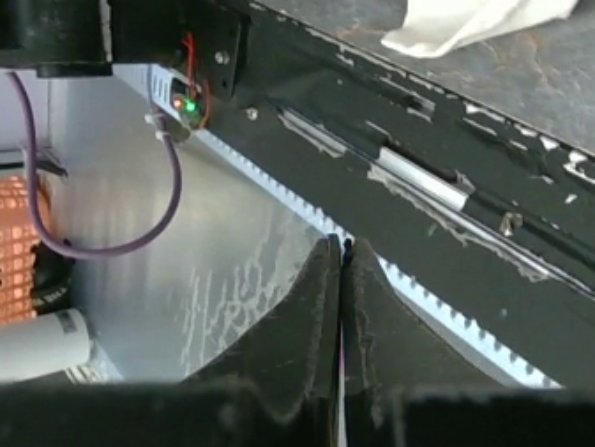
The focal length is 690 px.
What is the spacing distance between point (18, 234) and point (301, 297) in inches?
33.96

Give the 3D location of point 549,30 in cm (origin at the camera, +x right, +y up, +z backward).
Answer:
(12.0, 9.2, -31.5)

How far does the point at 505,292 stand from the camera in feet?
1.181

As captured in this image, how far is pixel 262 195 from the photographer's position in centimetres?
52.7

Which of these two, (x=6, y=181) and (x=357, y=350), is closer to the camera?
(x=357, y=350)

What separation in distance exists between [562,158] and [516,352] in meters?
0.107

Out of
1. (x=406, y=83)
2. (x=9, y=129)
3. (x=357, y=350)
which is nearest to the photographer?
(x=357, y=350)

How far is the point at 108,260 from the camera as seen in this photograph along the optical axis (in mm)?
797

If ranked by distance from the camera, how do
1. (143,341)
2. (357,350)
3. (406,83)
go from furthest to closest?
(143,341) > (406,83) > (357,350)

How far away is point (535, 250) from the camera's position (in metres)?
0.341

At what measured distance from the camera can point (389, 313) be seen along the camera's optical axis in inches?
3.99

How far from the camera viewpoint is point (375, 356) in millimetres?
86

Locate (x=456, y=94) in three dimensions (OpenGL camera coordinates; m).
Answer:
(0.087, 0.071, -0.369)

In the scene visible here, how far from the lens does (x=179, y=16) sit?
1.810ft

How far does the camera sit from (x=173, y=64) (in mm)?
575

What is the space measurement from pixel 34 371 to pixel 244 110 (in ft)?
1.595

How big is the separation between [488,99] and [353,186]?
0.118 meters

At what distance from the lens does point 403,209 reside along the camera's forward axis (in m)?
0.410

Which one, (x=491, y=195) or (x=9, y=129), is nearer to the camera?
(x=491, y=195)

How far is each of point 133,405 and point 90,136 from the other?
2.593 ft

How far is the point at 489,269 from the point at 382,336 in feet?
0.943

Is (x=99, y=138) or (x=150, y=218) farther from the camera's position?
(x=99, y=138)

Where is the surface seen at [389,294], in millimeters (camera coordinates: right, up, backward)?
(15, -11, -111)
